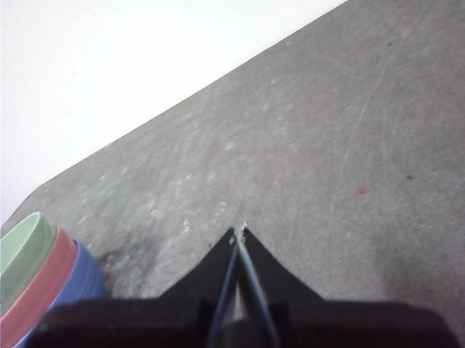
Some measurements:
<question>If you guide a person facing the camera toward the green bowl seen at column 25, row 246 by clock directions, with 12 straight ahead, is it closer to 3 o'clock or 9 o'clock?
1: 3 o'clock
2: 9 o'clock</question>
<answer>1</answer>
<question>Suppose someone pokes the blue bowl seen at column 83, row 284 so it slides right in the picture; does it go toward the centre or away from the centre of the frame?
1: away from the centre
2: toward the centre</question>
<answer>2</answer>
